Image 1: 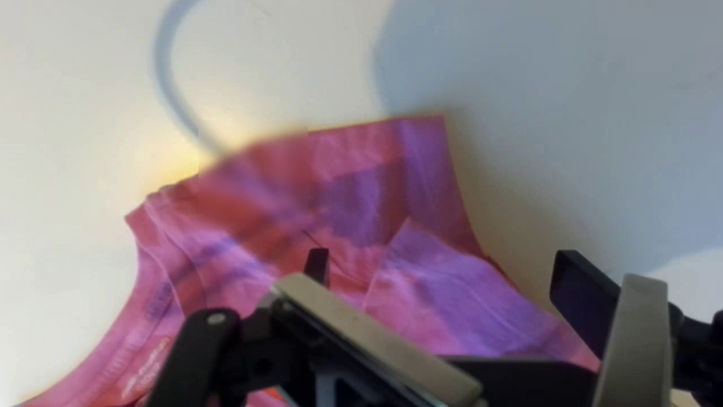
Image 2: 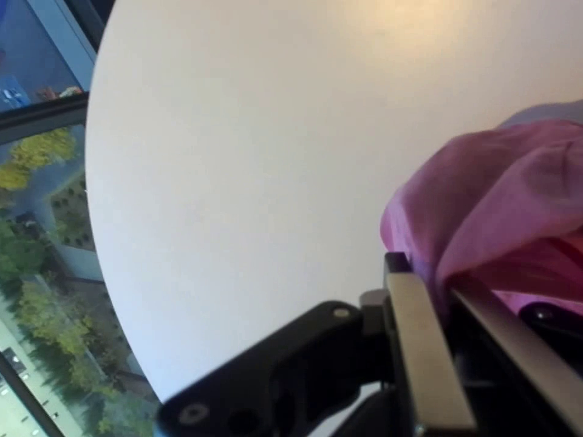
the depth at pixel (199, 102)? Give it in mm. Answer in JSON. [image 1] {"result_mm": 184}
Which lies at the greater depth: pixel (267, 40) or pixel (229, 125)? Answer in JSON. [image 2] {"result": "pixel (229, 125)"}
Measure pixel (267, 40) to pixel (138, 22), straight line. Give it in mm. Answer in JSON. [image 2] {"result_mm": 129}
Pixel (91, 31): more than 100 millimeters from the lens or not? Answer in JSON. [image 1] {"result": true}
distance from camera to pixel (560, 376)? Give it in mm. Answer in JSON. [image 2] {"result_mm": 83}
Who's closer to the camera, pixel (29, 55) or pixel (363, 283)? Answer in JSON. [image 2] {"result": "pixel (363, 283)"}
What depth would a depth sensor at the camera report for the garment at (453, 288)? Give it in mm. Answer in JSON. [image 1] {"result_mm": 197}
